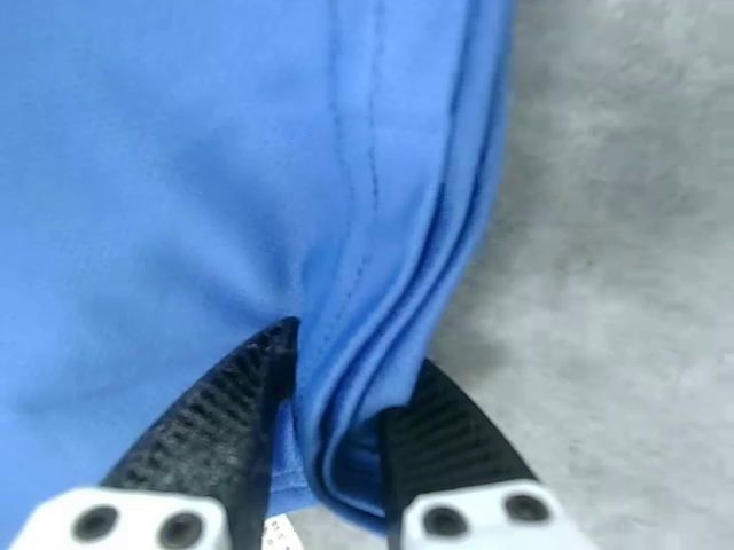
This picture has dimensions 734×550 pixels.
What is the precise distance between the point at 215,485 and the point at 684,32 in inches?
4.21

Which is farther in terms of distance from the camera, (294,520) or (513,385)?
(294,520)

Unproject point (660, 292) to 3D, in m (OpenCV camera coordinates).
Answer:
(0.067, 0.005, 0.117)

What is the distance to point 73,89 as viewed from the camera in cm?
10.0

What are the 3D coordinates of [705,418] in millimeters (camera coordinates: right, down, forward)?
(92, 40, 140)

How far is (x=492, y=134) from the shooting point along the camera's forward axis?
0.299 feet

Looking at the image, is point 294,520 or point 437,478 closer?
point 437,478

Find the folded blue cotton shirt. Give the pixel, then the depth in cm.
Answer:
(219, 172), 10.9 cm

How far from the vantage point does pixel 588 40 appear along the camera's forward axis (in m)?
0.088

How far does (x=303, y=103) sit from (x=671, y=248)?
8.2cm

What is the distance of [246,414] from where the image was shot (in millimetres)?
97

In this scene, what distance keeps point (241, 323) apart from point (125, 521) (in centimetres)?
5.9

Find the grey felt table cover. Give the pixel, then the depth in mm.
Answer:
(619, 229), 108 mm

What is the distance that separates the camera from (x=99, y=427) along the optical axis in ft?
0.452

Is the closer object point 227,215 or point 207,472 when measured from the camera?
point 207,472

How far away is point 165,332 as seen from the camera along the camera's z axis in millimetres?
129

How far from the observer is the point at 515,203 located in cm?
10.5

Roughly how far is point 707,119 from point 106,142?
0.116 m

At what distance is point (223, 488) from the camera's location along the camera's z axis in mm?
82
